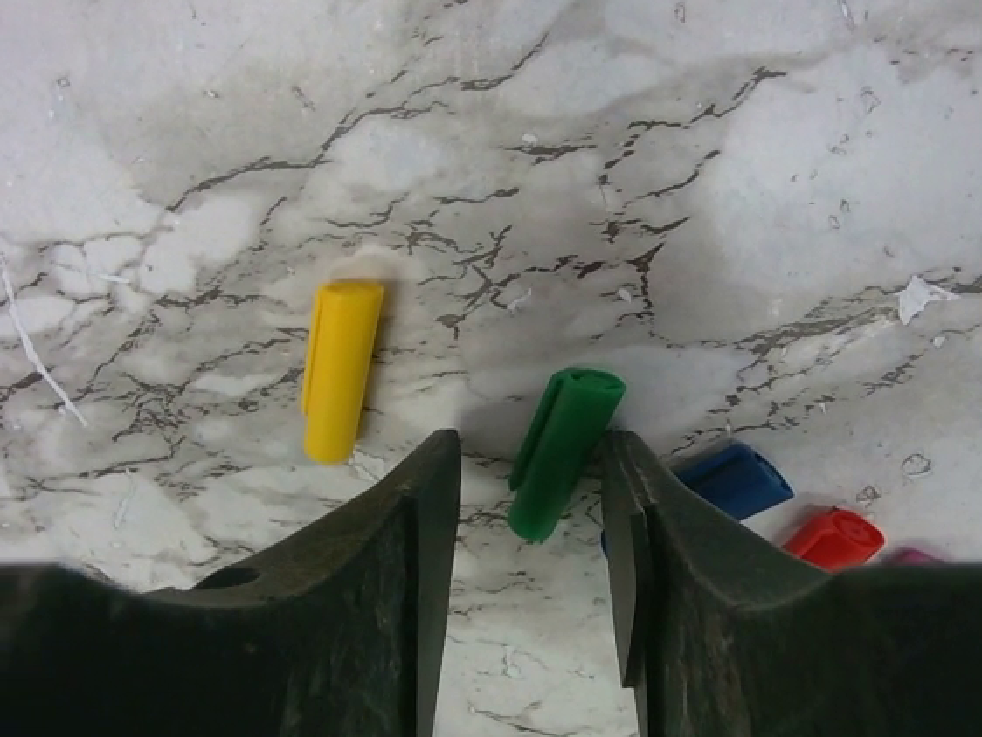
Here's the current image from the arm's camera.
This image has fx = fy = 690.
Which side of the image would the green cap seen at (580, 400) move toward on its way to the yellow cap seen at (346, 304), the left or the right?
left
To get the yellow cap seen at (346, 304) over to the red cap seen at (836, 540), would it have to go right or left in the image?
right
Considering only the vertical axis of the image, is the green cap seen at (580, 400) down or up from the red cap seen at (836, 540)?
up
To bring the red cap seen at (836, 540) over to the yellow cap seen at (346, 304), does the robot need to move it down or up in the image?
up
